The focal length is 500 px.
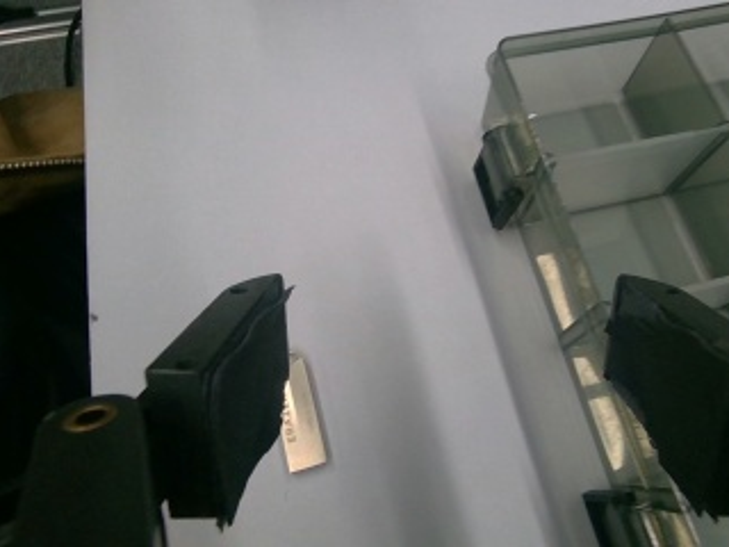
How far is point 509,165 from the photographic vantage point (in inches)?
6.08

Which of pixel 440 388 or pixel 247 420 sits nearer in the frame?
pixel 247 420

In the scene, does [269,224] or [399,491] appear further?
[269,224]

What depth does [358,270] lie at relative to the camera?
0.18m

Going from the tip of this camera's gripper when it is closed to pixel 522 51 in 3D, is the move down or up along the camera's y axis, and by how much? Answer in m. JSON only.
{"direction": "up", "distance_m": 0.082}

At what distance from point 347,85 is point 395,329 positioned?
10.8cm

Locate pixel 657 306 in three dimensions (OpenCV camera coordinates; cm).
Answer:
(4.9, 0.6, 7.8)

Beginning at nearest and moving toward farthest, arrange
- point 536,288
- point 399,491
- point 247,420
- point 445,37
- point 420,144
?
point 247,420, point 399,491, point 536,288, point 420,144, point 445,37

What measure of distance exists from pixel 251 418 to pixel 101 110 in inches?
7.21

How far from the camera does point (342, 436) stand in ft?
0.52

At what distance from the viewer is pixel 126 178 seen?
7.80 inches

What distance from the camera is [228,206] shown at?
191 mm

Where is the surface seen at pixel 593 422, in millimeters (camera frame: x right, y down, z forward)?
(72, 47, 150)

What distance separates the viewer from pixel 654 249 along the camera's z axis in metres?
0.18

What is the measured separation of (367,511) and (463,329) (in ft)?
0.21

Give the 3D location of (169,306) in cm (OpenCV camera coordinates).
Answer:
(-6.7, 1.1, 17.8)

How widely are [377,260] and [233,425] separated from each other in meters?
0.11

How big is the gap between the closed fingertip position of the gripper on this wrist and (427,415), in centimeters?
6.3

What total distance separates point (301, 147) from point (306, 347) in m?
0.08

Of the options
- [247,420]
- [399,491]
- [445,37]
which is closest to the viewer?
[247,420]

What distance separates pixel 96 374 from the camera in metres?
0.17

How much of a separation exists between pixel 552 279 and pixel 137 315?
141 millimetres

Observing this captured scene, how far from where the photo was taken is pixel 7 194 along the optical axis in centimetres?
26.2

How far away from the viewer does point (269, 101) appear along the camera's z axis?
0.684 feet

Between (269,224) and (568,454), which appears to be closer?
(568,454)

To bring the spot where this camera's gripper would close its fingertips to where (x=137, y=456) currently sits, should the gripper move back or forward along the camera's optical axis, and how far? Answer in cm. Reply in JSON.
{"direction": "back", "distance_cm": 5.3}

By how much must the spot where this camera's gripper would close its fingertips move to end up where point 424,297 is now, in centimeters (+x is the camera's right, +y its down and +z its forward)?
(0.3, 0.2, 6.4)
